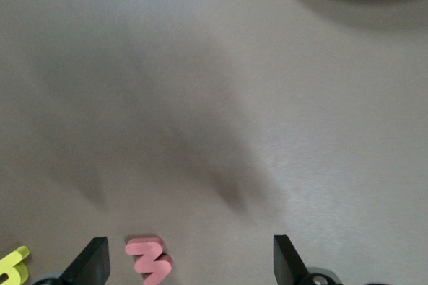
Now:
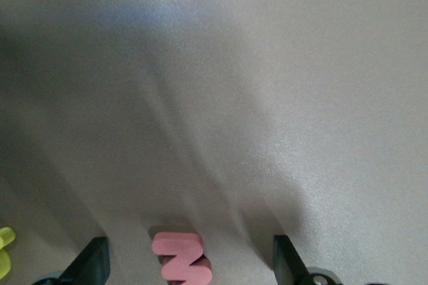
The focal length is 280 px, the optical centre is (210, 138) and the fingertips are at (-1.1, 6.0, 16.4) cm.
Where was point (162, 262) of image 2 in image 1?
[136, 261]
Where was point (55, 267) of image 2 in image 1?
[56, 268]
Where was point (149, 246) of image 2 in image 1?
[124, 249]
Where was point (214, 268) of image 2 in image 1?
[174, 261]
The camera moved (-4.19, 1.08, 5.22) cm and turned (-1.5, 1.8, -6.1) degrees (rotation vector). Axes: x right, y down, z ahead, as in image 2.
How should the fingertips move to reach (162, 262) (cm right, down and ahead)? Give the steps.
Match in image 1: (136, 261)
Lens distortion: small
Corrected for the turn = (136, 261) rotated by (1.5, -1.8, 6.1) degrees = (115, 245)
Disparity in x = 115 - 162 = -47 px
Pixels from centre = 115 - 210 = -95 px
Depth = (focal length × move right - pixels from centre × move ahead) / disparity = (280 × (-4.19) - (-95) × 5.22) / (-47) = (-1173.2 - (-495.9)) / (-47) = -677.3 / (-47) = 14.4 cm
Right of the camera = (x - centre x) × depth / focal length = (162 - 210) × 14.4 / 280 = -2.5 cm
Down from the camera = (y - centre y) × depth / focal length = (262 - 138) × 14.4 / 280 = 6.4 cm
Offset = (right, down, depth) - fingertips = (-2.5, 6.4, 14.4) - (-1.1, 6.0, 16.4) = (-1.4, 0.4, -2.0) cm
If I closed now, would that point be between the fingertips? yes
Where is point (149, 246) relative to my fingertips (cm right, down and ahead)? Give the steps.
Match in image 1: (124, 249)
Lens distortion: small
Corrected for the turn = (124, 249) rotated by (1.5, -1.8, 6.1) degrees = (104, 232)
Disparity in x = 104 - 149 = -45 px
Pixels from centre = 104 - 210 = -106 px
Depth = (focal length × move right - pixels from centre × move ahead) / disparity = (280 × (-4.19) - (-106) × 5.22) / (-45) = (-1173.2 - (-553.32)) / (-45) = -619.88 / (-45) = 13.8 cm
Right of the camera = (x - centre x) × depth / focal length = (149 - 210) × 13.8 / 280 = -3.0 cm
Down from the camera = (y - centre y) × depth / focal length = (246 - 138) × 13.8 / 280 = 5.3 cm
Offset = (right, down, depth) - fingertips = (-3.0, 5.3, 13.8) - (-1.1, 6.0, 16.4) = (-1.9, -0.7, -2.6) cm
If I closed now, would that point be between the fingertips? maybe
